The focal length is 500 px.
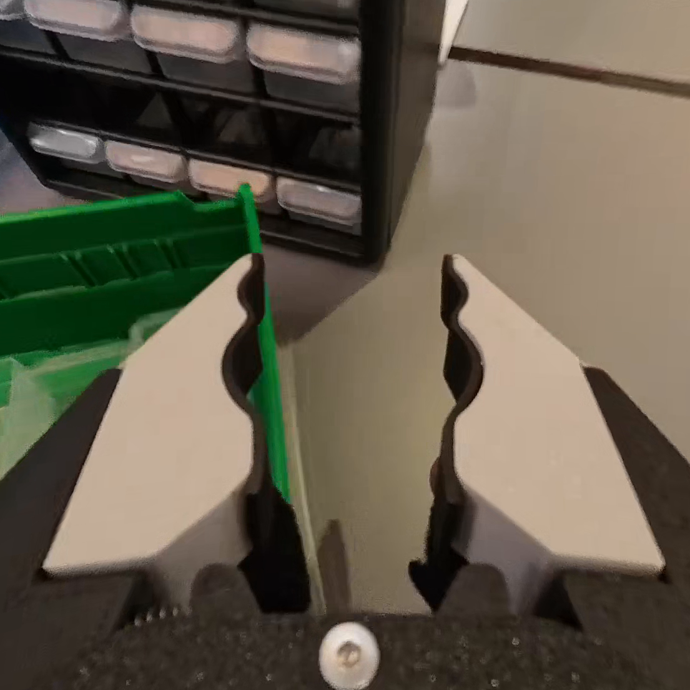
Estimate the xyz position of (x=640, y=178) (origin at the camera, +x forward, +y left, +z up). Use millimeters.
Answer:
(376, -229, 133)

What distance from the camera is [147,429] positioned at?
82mm

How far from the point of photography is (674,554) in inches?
2.49

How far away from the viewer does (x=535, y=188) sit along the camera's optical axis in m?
0.374

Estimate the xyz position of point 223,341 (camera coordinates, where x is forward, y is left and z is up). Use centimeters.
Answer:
(9.9, 2.4, 0.1)

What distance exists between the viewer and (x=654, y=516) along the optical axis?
2.66 inches

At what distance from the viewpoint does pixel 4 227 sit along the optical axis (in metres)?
0.238

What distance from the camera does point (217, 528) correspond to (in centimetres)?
7.0

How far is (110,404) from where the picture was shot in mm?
87

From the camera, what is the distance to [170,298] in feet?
0.975

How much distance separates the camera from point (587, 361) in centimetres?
30.7

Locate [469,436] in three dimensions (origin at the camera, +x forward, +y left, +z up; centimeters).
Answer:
(7.9, -1.9, -1.3)

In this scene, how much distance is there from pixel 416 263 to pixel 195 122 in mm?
170

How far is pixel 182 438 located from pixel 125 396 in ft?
0.051
